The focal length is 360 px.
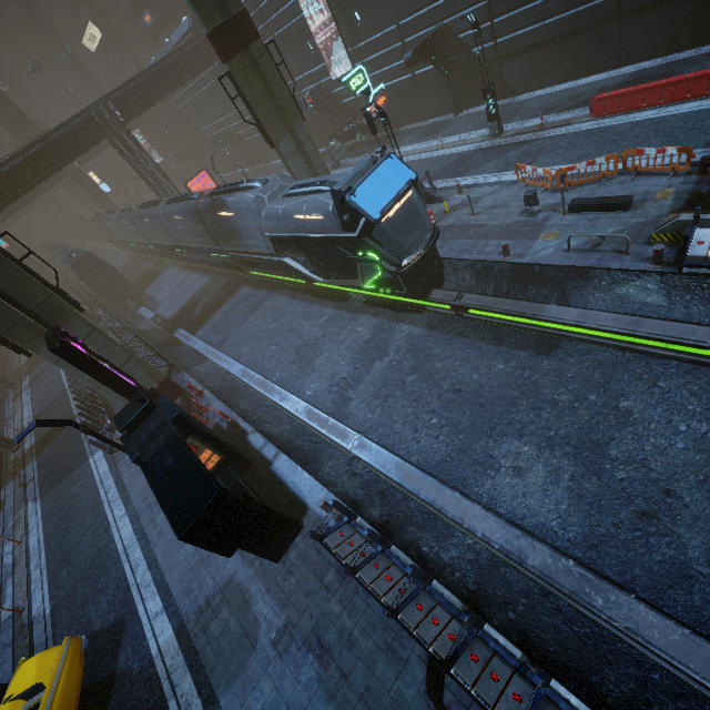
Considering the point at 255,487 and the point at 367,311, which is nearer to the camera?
the point at 255,487

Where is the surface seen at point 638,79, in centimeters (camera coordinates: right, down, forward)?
(1330, -1293, 1666)

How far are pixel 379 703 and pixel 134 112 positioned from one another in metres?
40.8

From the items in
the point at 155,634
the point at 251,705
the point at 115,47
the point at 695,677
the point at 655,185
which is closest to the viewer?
the point at 695,677

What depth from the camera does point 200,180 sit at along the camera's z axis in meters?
59.5

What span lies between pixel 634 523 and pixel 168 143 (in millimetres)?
70576

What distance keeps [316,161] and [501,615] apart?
67.8ft

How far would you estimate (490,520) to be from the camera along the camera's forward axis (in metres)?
8.21

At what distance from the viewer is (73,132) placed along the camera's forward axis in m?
27.7

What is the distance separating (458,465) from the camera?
10.1 meters

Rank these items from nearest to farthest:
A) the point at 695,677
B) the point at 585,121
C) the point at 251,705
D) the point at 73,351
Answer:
the point at 695,677 < the point at 251,705 < the point at 73,351 < the point at 585,121

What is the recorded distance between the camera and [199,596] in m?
10.0

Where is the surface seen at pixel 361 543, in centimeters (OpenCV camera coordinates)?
(15, 449, 848)

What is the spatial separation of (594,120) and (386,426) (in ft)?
55.6

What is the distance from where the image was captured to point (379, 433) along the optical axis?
12.1 metres

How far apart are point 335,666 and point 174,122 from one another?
6277 cm

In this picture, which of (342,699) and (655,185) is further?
(655,185)

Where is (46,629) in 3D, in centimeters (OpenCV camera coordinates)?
(-1034, 919, 1188)

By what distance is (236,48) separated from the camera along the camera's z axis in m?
15.4

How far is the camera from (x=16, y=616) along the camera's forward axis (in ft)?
42.4

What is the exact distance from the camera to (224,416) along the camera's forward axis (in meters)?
13.9

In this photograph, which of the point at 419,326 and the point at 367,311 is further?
the point at 367,311

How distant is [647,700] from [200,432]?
36.9 feet
